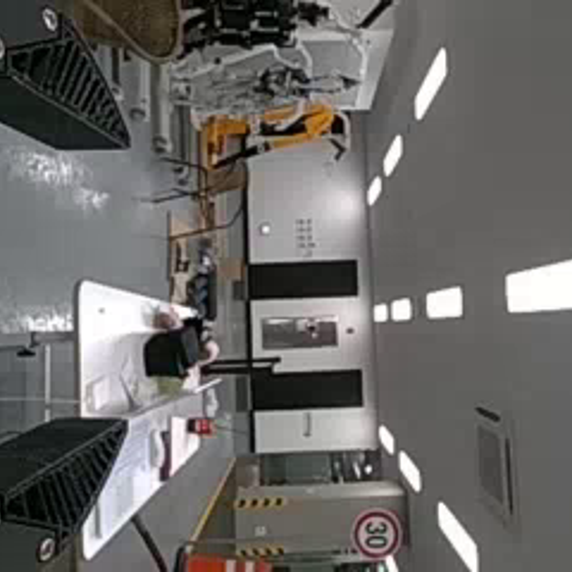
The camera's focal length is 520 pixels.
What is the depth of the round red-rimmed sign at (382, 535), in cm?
499.4
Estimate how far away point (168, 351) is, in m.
1.560
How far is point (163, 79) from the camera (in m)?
4.250
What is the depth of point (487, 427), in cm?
422.7
